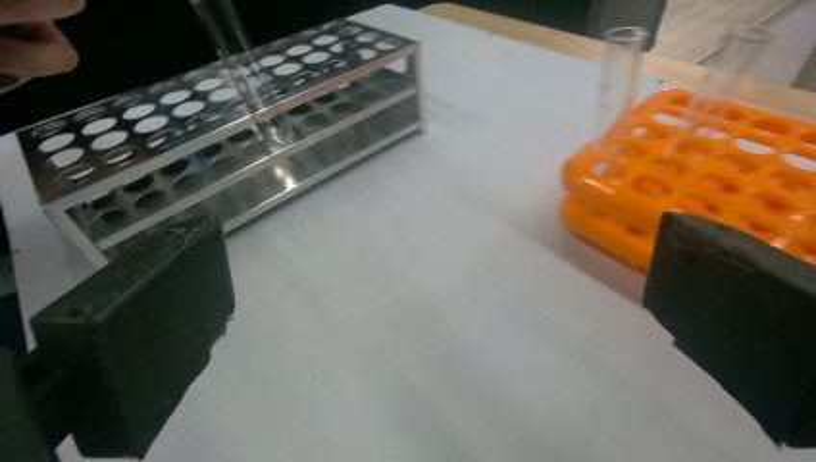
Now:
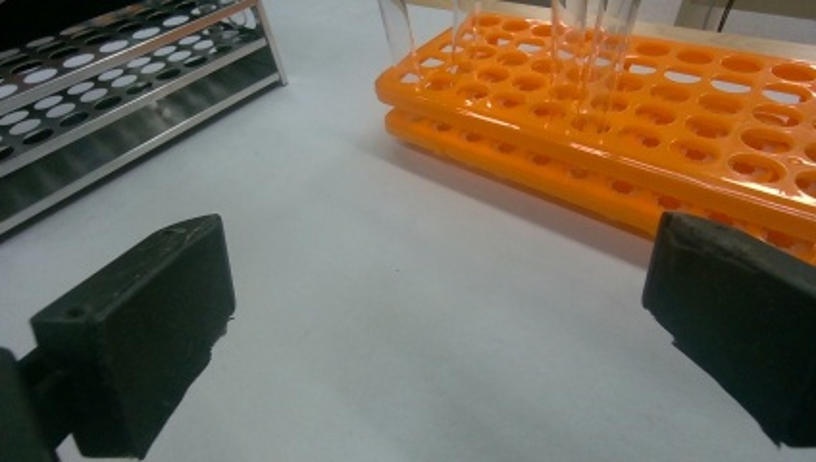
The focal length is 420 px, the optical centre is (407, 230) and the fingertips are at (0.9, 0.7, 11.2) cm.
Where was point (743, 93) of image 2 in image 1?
out of view
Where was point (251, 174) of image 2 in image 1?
[396, 246]
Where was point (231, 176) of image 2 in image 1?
[374, 245]
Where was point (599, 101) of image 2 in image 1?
out of view
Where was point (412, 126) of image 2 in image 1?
[594, 220]
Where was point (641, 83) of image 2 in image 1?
out of view
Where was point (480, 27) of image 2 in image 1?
[670, 106]
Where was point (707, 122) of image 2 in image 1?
out of view
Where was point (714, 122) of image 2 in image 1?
out of view
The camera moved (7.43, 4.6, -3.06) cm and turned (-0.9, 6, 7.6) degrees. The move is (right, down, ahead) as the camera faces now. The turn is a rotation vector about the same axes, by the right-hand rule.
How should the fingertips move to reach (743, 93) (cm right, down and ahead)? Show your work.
Match in image 1: out of view, so can't triangulate
Depth: about 20.6 cm
Right of the camera: about 16.7 cm
Down from the camera: about -6.8 cm
Offset = (right, down, depth) - fingertips = (16.7, -6.8, 20.6) - (0.9, 0.7, 11.2) = (15.8, -7.5, 9.4) cm
Between the fingers? no
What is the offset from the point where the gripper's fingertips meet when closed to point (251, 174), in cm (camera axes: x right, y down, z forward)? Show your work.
Match in image 1: (396, 246)
Lens distortion: small
With the camera's turn undone = (396, 246) rotated by (0.9, -6, -7.6) degrees = (354, 244)
Disparity in x = 354 - 251 = 103 px
Pixels from centre = 354 - 407 = -53 px
Depth = (focal length * move right - pixels from centre * move ahead) / disparity = (420 * 7.43 - (-53) * (-3.06)) / 103 = (3120.6 - 162.18) / 103 = 2958.42 / 103 = 28.7 cm
Right of the camera = (x - centre x) * depth / focal length = (251 - 407) * 28.7 / 420 = -10.7 cm
Down from the camera = (y - centre y) * depth / focal length = (174 - 230) * 28.7 / 420 = -3.8 cm
Offset = (right, down, depth) - fingertips = (-10.7, -3.8, 28.7) - (0.9, 0.7, 11.2) = (-11.6, -4.5, 17.5) cm
Between the fingers? no
